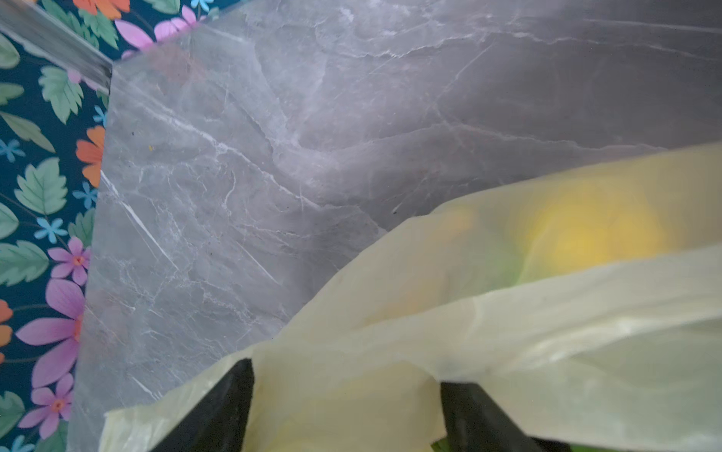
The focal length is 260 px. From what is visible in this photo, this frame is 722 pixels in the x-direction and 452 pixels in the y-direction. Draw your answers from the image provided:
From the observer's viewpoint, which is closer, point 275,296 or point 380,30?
point 275,296

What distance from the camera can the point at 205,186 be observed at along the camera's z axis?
0.289 meters

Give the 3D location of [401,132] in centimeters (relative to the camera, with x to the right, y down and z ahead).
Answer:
(3.7, -8.1, 24.1)

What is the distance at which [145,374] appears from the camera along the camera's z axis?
0.259m

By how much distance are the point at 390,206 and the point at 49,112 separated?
0.510 m

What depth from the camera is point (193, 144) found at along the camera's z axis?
0.307 meters

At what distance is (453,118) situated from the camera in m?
0.231

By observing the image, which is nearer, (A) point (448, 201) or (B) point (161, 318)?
(A) point (448, 201)

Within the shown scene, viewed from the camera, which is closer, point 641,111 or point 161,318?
point 641,111

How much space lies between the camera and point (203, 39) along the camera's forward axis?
1.129ft

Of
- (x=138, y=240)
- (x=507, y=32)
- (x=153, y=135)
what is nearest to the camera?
(x=507, y=32)

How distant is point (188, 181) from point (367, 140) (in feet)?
0.718

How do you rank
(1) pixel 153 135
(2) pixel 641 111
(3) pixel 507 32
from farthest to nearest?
1. (1) pixel 153 135
2. (3) pixel 507 32
3. (2) pixel 641 111

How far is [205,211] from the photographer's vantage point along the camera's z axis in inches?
11.09

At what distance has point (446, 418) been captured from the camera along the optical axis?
85 millimetres

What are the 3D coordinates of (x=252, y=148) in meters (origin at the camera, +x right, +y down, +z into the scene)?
(-0.121, -0.081, 0.282)

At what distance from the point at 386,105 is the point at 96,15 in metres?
0.438

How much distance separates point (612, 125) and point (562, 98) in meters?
0.038

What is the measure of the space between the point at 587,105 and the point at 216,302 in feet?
1.187

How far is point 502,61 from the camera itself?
0.230m

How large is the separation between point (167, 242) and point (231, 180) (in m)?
0.103

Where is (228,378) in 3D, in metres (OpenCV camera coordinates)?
(-0.042, 0.045, 0.079)

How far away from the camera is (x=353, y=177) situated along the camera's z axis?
0.244 metres
